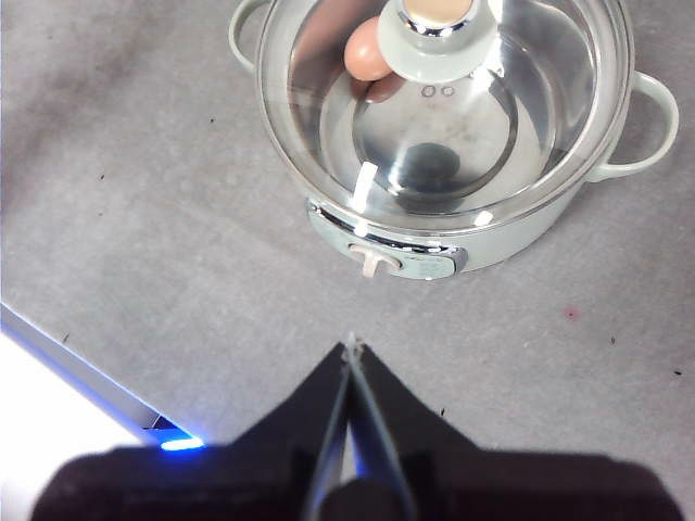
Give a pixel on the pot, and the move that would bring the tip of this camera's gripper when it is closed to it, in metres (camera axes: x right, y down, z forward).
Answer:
(510,234), offset (0.101, -0.042, 0.186)

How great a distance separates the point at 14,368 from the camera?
46.0 cm

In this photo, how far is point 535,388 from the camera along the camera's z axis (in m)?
0.40

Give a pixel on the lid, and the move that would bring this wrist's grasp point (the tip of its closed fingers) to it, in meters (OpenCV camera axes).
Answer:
(510,98), offset (0.130, -0.162, 0.280)

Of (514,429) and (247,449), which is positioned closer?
(247,449)

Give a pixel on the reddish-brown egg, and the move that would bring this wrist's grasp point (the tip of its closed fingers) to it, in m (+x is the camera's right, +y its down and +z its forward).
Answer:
(364,49), offset (0.006, -0.190, 0.251)

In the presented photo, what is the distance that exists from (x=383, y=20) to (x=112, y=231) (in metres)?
0.33

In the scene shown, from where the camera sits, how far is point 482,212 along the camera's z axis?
30.1cm

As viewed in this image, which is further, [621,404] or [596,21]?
[621,404]

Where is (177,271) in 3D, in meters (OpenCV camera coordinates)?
(-0.165, 0.012, 0.454)

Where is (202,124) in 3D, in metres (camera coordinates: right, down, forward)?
(-0.151, -0.132, 0.481)

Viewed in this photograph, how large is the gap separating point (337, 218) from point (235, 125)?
213 millimetres

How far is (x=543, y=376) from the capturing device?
1.298ft

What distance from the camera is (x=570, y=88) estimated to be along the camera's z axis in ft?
1.13

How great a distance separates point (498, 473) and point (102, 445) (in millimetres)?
474

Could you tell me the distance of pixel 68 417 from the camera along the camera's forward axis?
44.6 centimetres

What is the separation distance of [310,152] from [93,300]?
0.27 metres

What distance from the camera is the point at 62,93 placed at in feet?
1.67

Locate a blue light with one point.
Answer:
[179,443]

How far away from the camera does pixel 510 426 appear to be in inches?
15.42

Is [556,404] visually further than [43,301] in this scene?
No
